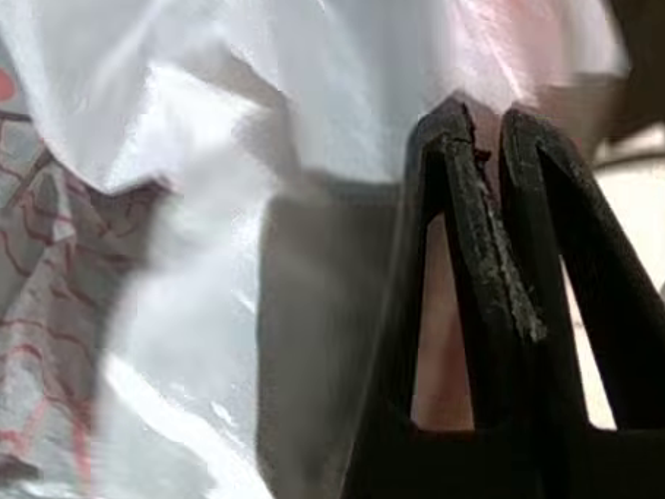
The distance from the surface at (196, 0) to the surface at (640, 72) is 24.8 cm.
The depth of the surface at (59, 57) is 19.0 cm.
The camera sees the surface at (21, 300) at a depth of 25.5 cm.
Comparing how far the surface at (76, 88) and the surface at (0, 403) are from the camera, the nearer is the surface at (76, 88).
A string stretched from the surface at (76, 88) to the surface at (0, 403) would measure 8.5 cm.
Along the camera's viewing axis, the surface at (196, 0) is 17.6 cm out.
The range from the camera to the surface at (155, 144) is 19.0 cm.
